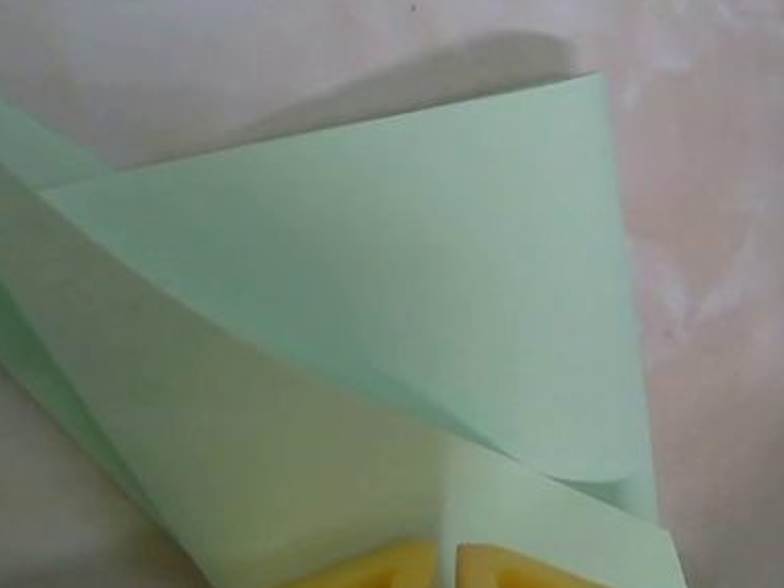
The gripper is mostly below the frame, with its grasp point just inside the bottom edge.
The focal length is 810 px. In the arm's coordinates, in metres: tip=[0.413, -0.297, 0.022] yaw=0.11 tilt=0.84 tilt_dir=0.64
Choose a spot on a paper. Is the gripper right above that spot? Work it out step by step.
Paper: at (219, 319)
Spot straight below the gripper: (423, 568)
Error right in the picture ≈ -0.026 m
Error up in the picture ≈ 0.032 m
Picture right, in the arm's axes = (cos(yaw), sin(yaw)) = (cos(0.11), sin(0.11)) = (0.994, 0.110)
Picture up, in the arm's axes = (-sin(yaw), cos(yaw)) = (-0.110, 0.994)
Move = error right × picture right + error up × picture up = -0.026 × (0.994, 0.110) + 0.032 × (-0.110, 0.994) = (-0.029, 0.029) m
New position = tip + move = (0.413, -0.297) + (-0.029, 0.029) = (0.384, -0.268) m
Distance to move = √((-0.029)² + 0.029²) = 0.041 m
Lined up (within 0.02 m)? 0.041 ≥ 0.02, so no
